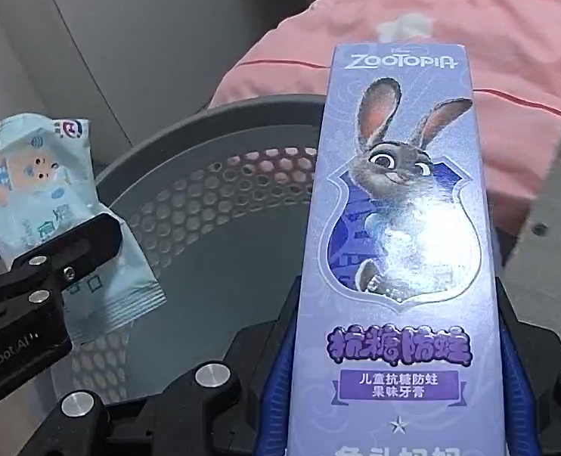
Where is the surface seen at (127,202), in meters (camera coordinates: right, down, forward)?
(-0.109, -0.015, 0.315)

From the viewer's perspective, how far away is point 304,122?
0.982 feet

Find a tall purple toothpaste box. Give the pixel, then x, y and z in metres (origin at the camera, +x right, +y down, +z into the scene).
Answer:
[398,309], at (0.024, 0.017, 0.094)

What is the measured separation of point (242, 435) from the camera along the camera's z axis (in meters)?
0.07

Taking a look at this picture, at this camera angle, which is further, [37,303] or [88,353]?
[88,353]

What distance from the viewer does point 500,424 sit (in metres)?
0.08

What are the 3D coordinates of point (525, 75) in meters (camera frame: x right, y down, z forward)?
(0.238, -0.150, 0.392)

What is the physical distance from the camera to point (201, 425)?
0.07 m

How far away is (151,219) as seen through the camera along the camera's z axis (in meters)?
0.33

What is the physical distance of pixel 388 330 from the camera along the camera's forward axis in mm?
92

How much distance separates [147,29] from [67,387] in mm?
1188

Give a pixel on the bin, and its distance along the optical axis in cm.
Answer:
(186, 150), 32.1 cm

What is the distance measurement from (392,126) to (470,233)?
0.04 m

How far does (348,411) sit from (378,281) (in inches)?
1.14

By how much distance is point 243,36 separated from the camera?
58.57 inches

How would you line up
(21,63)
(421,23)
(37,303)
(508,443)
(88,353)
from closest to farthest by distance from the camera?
1. (508,443)
2. (37,303)
3. (88,353)
4. (421,23)
5. (21,63)

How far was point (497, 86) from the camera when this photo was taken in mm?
395

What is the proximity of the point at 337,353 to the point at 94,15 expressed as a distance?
4.049ft
